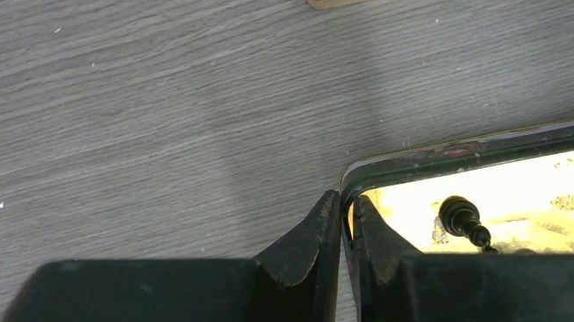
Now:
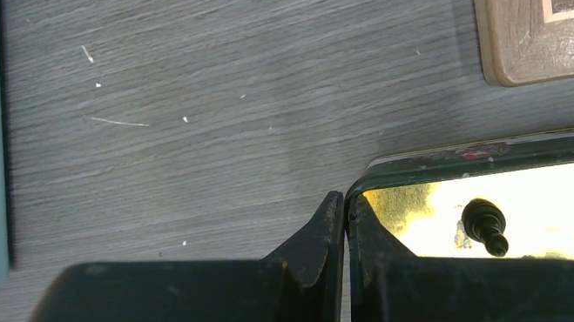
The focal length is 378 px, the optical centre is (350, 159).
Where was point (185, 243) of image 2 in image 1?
[2, 205]
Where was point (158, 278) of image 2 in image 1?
on the gripper
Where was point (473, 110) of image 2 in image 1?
[301, 34]
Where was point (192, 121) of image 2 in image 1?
out of view
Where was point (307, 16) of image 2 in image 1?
out of view
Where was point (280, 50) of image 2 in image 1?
out of view
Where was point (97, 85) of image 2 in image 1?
out of view
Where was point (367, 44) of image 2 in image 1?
out of view
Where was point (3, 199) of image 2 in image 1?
out of view
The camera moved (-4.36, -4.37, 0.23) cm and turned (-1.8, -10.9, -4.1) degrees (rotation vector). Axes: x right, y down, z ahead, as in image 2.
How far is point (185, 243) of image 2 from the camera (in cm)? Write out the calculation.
Same point in image 1: (2, 205)
Lens distortion: small
With the camera's turn undone = (2, 205) rotated by (1.8, 10.9, 4.1) degrees = (115, 168)
Parallax in y = 168 − 243 = -75 px
Pixels from centre = 168 − 159 = 9 px
Depth = (focal length × move down − pixels from centre × move ahead) ÷ parallax = (378 × (-4.37) − 9 × 0.23) ÷ (-75) = (-1651.86 − 2.07) ÷ (-75) = -1653.93 ÷ (-75) = 22.1 cm
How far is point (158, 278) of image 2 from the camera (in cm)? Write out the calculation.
Same point in image 1: it moves with the camera, so can't triangulate
Estimated depth ≈ 3.3 cm
